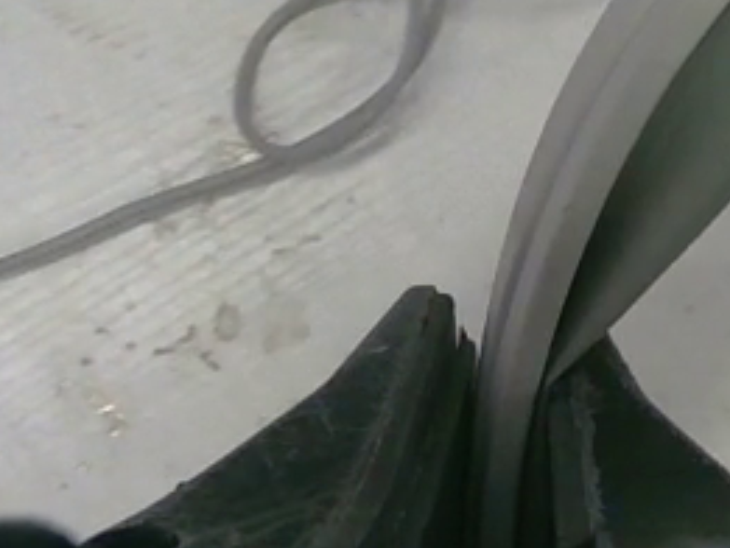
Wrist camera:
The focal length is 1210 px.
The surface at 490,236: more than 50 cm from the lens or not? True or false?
false
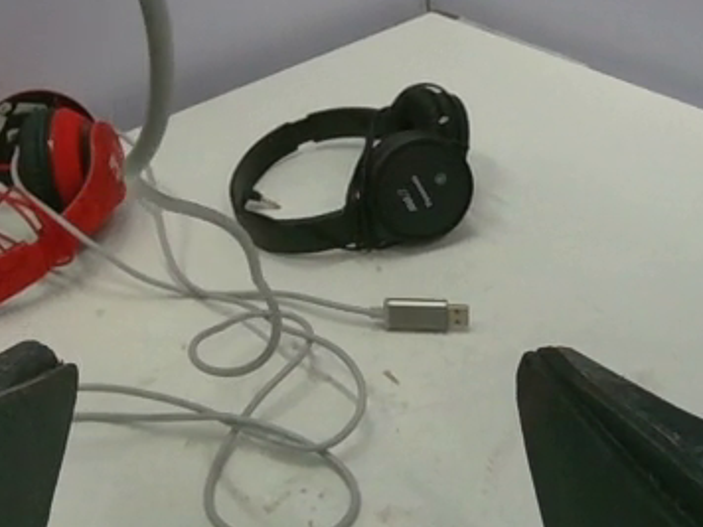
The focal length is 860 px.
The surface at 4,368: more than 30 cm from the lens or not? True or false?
false
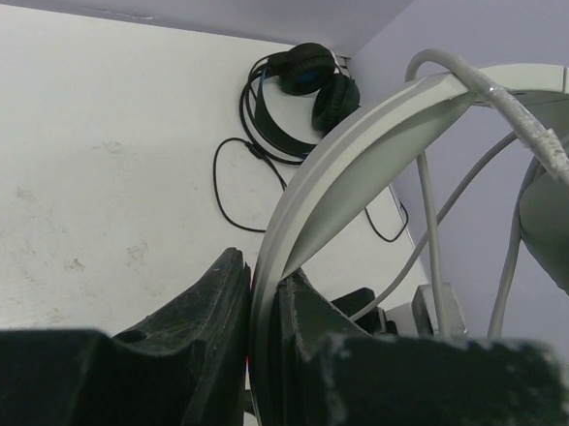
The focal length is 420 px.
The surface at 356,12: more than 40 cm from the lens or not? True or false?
true
